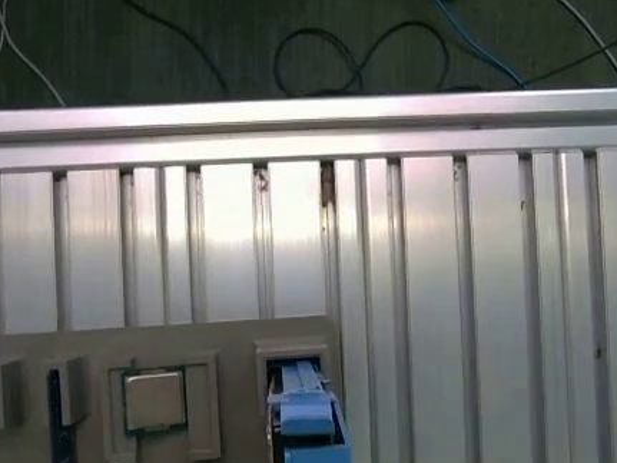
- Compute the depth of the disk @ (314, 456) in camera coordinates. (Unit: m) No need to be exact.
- 0.17m
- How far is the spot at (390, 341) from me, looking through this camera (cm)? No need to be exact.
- 34cm
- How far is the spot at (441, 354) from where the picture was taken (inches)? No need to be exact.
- 13in
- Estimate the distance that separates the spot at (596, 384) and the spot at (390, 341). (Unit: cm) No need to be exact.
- 13cm
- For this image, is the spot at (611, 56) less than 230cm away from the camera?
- yes
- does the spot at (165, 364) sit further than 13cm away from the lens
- yes
